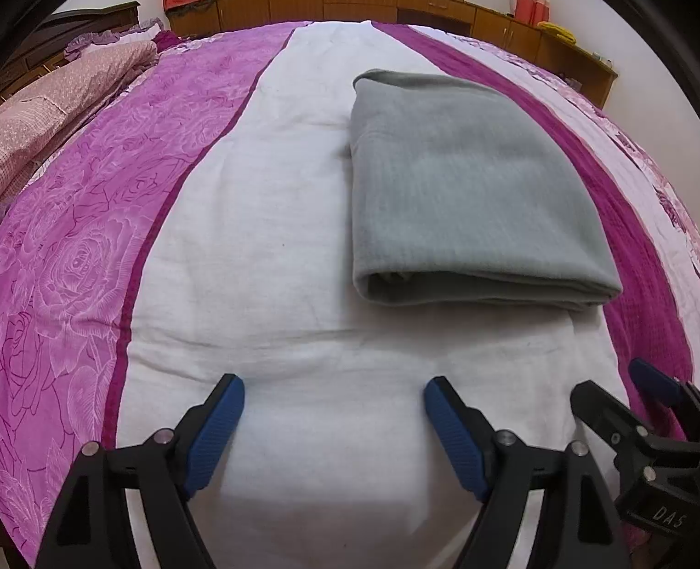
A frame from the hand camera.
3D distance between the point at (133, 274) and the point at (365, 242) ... 12.2 centimetres.
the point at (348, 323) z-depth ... 11.4 centimetres.
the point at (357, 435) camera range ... 8.9 centimetres.
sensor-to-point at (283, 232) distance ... 13.8 centimetres.
